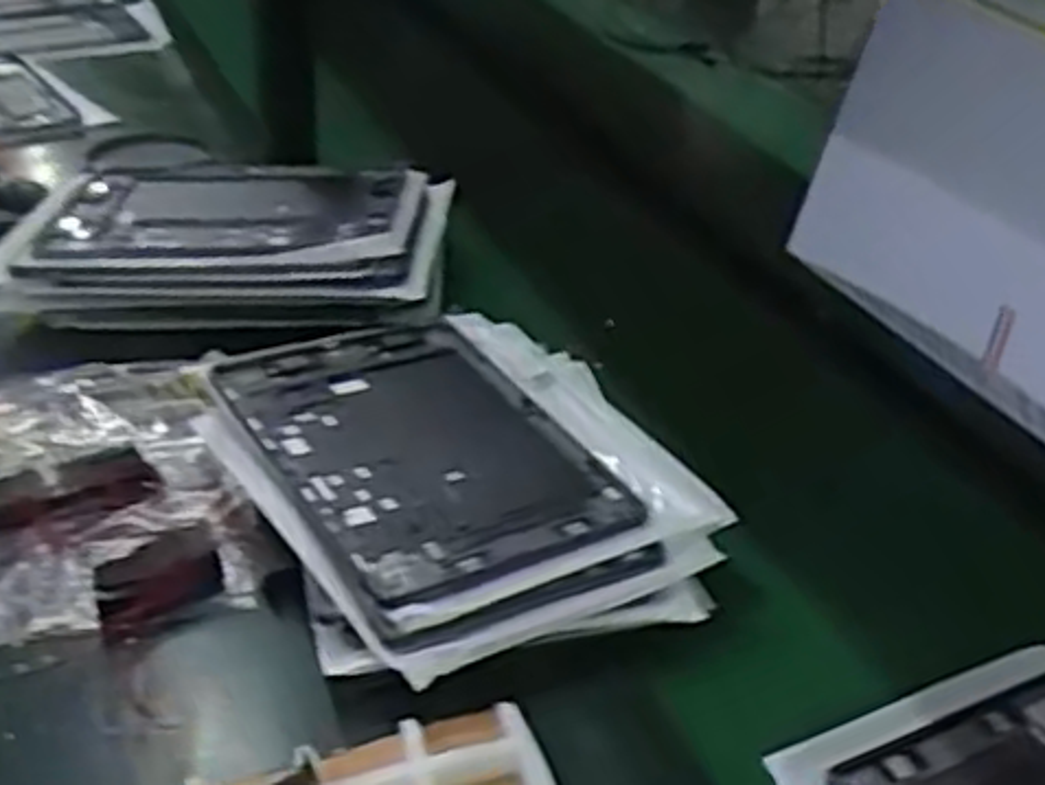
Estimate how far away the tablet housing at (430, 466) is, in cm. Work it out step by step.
Edges: (213, 370), (646, 518)
Real size ≈ 27.4 cm
Size in pixels = √((646 − 213)² + (518 − 370)²) = 458 px
Focal length ≈ 1300 px
Depth = focal length × real size / size in pixels = 1300 × 27.4 / 458 = 77.8 cm
